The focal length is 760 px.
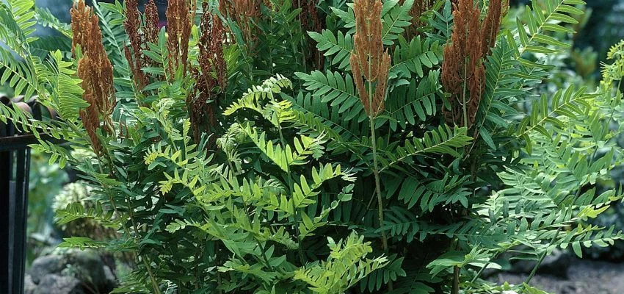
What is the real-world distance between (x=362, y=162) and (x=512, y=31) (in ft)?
1.96

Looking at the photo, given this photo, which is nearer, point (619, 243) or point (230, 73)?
point (230, 73)

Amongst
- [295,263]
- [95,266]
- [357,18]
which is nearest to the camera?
[357,18]

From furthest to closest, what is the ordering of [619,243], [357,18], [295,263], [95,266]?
[619,243]
[95,266]
[295,263]
[357,18]

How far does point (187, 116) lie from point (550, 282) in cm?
358

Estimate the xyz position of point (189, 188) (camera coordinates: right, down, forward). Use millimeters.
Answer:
(-220, 75, 1359)

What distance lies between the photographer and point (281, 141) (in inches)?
58.9

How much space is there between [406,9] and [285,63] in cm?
31

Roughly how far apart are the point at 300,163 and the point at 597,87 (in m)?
0.98

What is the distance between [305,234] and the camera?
54.8 inches

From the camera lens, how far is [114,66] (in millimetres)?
1745

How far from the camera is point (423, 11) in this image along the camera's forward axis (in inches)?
64.6

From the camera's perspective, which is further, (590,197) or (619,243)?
(619,243)

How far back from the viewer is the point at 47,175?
4.56m

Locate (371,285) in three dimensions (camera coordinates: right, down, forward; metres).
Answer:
(0.12, 0.27, 1.49)

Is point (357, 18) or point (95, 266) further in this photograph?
point (95, 266)

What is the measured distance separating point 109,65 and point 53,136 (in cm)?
18

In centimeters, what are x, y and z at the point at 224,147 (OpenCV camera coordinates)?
(-16, 0, 135)

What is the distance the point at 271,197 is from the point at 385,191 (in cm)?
32

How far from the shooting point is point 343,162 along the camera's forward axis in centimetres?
157

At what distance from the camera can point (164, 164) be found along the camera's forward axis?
1.43 m

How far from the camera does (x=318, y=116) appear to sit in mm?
1548

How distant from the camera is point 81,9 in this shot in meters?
1.45
